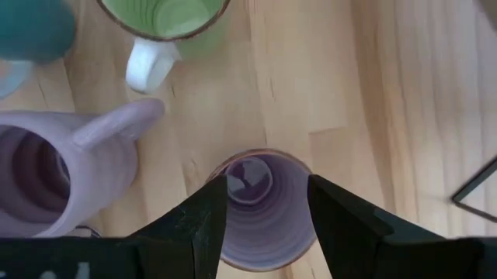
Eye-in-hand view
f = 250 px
Prompt: What's the approach distance from the fingertips to the small purple ceramic mug at 259,202?
Response: 12.4 centimetres.

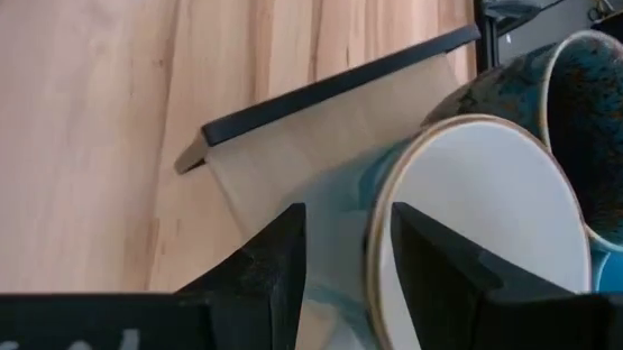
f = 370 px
Prompt: What's the approach distance from the fingertips to the dark speckled mug at 607,141?
Response: 8.6 centimetres.

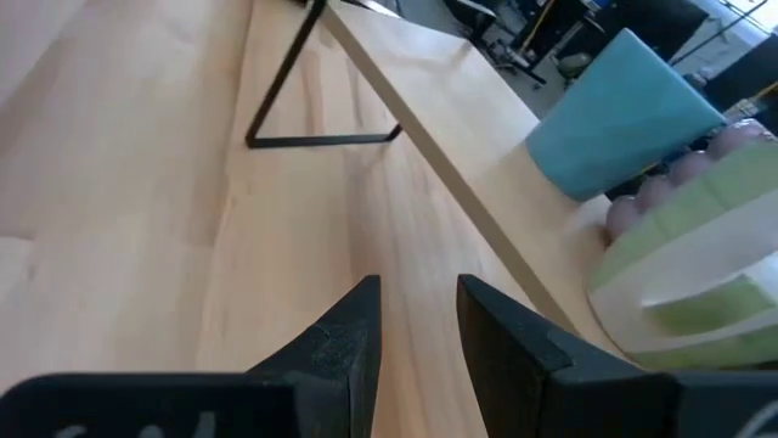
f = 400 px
Prompt: What's the approach distance from the fingertips to the blue mug?
Response: 16.9 centimetres.

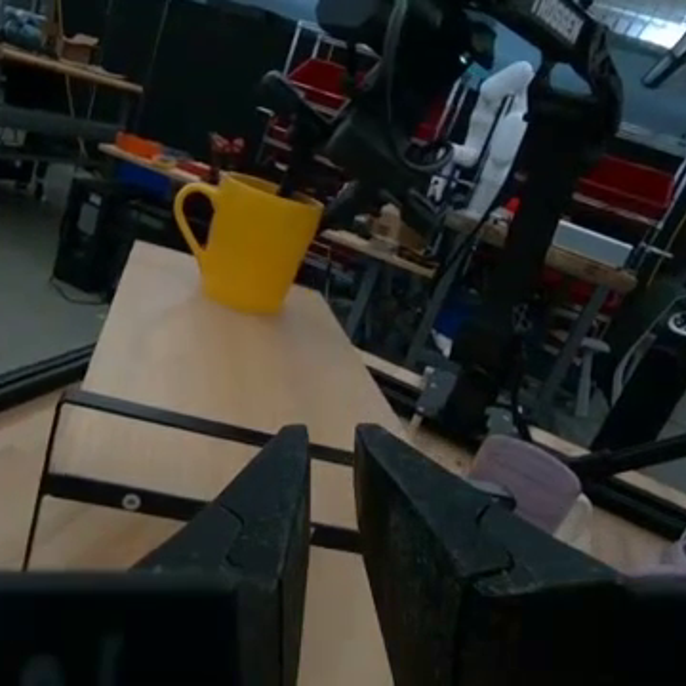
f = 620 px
Prompt: What's the approach distance from the fingertips to the orange mug at 246,237?
Response: 39.5 centimetres.

